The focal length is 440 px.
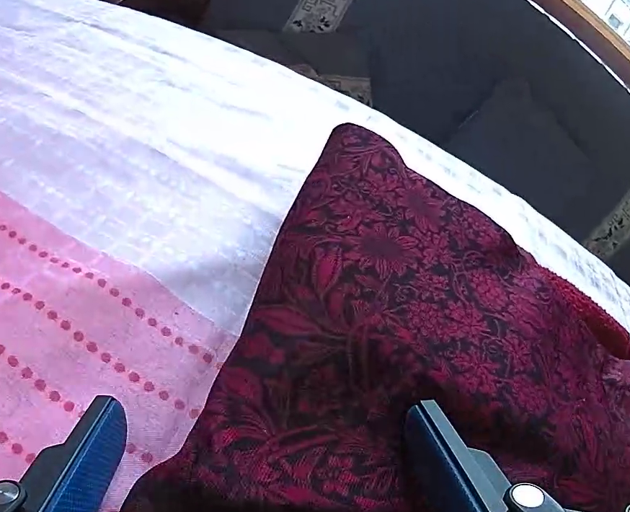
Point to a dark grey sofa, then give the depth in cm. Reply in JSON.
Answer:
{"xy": [441, 35], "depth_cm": 99.8}

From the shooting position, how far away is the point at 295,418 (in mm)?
110

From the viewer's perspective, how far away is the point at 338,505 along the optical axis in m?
0.10

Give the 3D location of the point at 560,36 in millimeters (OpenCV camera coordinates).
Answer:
(649, -566, 919)

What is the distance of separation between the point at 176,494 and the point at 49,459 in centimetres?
3.5

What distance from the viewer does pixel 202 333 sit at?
15.2 cm

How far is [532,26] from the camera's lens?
36.61 inches

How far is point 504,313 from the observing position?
0.16 metres

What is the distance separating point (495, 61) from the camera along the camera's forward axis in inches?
39.16

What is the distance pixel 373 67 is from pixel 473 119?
0.936 feet

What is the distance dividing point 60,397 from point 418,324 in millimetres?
112

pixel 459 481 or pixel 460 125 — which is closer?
pixel 459 481

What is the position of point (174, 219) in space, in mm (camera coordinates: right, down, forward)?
(-60, -16, 185)

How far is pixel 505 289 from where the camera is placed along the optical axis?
17.0 cm

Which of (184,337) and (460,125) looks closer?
(184,337)

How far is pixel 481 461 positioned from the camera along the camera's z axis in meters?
0.09

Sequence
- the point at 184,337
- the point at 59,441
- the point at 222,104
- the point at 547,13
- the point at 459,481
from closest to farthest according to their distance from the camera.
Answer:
the point at 459,481 < the point at 59,441 < the point at 184,337 < the point at 222,104 < the point at 547,13

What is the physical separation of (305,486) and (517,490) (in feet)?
0.16
